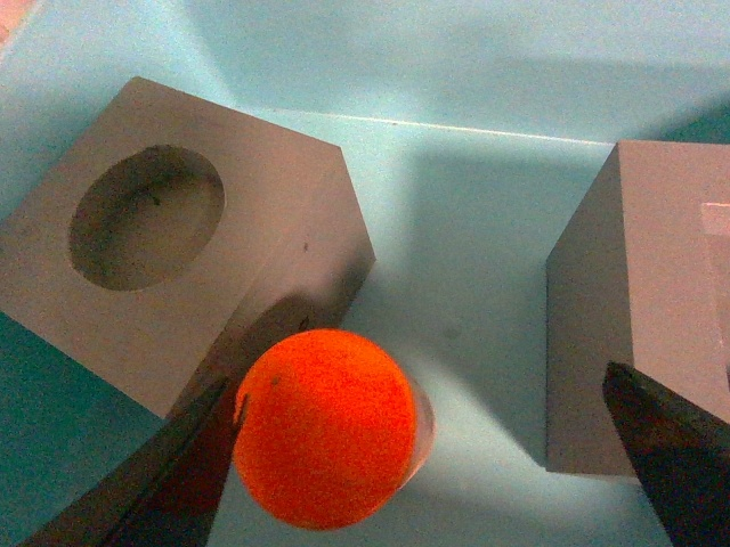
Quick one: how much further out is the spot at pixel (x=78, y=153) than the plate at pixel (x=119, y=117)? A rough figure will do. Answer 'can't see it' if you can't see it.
can't see it

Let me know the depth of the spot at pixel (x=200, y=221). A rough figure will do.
15cm.

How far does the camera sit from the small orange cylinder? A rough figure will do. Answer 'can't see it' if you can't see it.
11cm.

